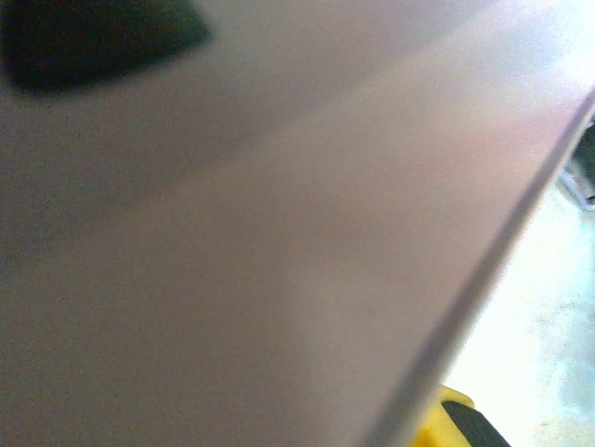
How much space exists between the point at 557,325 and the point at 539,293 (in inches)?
1.37

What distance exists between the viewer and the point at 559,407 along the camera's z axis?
0.239 meters

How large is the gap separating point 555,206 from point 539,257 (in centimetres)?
5.3

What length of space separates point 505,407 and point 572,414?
101 mm

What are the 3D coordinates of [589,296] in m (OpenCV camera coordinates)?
(0.245, 0.059, 0.297)

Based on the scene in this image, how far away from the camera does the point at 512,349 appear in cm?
20.8

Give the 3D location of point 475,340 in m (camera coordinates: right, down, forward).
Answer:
(0.093, 0.059, 0.184)

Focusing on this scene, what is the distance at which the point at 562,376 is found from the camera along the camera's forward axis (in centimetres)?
24.8

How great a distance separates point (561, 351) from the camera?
25.1 cm

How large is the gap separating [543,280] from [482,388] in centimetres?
10.4

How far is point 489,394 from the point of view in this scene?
18.7 centimetres

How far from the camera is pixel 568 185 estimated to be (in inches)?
10.66

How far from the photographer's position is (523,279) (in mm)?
225

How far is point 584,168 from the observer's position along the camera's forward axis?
0.969 ft

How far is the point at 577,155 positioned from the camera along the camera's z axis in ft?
0.944

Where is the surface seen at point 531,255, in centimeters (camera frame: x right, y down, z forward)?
(15.5, 2.0, 23.4)
